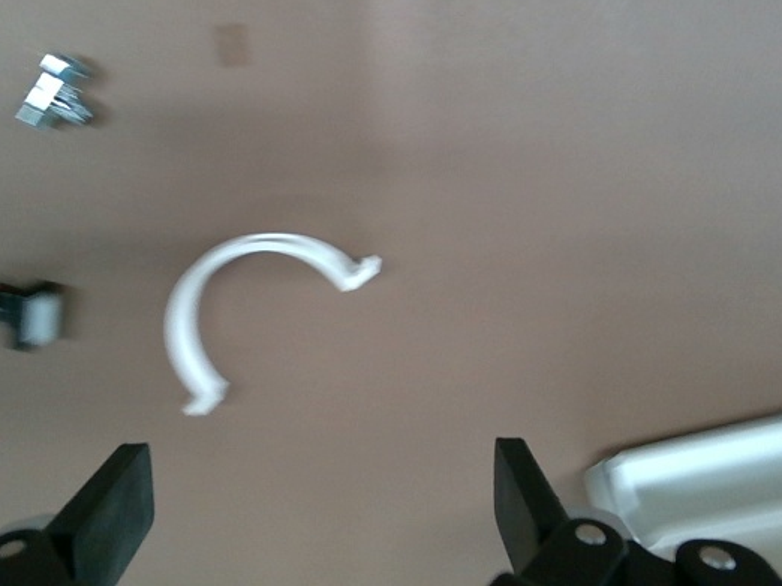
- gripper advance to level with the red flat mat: not found
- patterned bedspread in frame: no
- pixel of the white curved strip: (x=261, y=246)
